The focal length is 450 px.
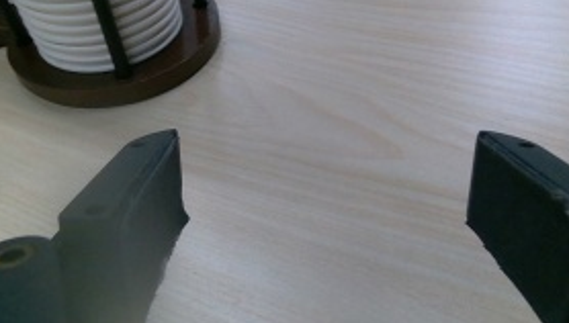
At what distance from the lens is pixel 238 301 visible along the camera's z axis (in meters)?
0.146

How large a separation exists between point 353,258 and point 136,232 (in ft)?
0.311

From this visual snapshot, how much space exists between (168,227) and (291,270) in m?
0.068

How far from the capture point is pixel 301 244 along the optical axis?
15.8 cm

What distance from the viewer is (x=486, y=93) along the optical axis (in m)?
0.204

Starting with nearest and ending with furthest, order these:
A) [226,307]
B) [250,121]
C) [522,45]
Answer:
1. [226,307]
2. [250,121]
3. [522,45]

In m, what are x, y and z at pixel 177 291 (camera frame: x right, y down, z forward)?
(-0.035, 0.042, 0.148)

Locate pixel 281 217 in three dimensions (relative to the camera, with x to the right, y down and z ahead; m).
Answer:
(-0.001, 0.020, 0.165)

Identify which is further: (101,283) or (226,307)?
(226,307)

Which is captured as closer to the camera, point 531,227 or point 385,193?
point 531,227

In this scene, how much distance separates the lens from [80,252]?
69 mm

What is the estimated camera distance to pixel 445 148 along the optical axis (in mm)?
184

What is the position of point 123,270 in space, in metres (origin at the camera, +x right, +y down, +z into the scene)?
(-0.025, 0.017, 0.071)

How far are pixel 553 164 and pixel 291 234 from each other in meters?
0.095

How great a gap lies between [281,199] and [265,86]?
6.5cm

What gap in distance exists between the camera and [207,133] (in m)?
0.192

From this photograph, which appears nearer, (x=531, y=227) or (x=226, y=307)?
(x=531, y=227)

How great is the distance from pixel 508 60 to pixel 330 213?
130 millimetres

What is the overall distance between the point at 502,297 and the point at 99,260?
126 millimetres

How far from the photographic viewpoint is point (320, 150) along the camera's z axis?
185 mm

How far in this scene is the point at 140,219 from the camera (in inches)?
3.01

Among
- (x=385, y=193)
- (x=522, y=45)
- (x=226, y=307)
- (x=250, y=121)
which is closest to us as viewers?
(x=226, y=307)

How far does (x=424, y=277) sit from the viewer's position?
149mm
